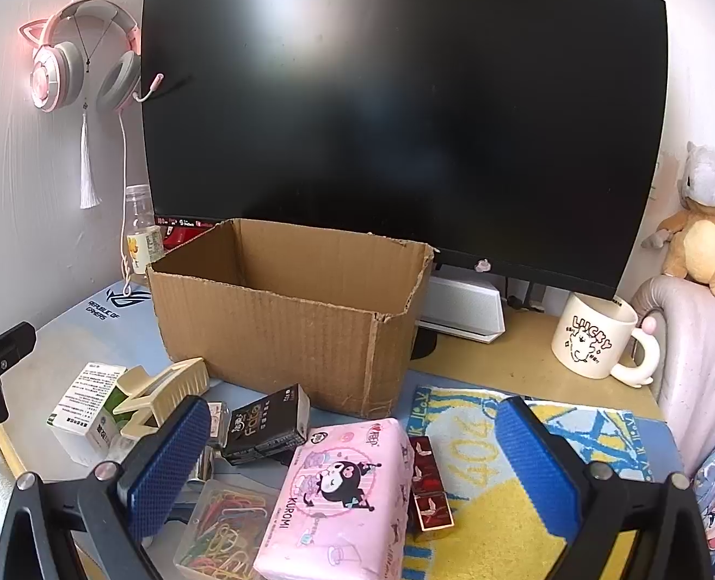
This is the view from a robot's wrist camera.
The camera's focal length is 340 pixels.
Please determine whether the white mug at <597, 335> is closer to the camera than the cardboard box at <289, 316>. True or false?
False.
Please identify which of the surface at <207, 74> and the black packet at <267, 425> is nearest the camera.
The black packet at <267, 425>.
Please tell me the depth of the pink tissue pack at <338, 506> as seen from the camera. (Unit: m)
Approx. 0.142 m.
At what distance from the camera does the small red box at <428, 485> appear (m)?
Approx. 0.184 m.
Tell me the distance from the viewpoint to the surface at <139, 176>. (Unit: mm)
Approx. 422 mm.
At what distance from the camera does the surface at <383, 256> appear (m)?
Approx. 0.350 m.
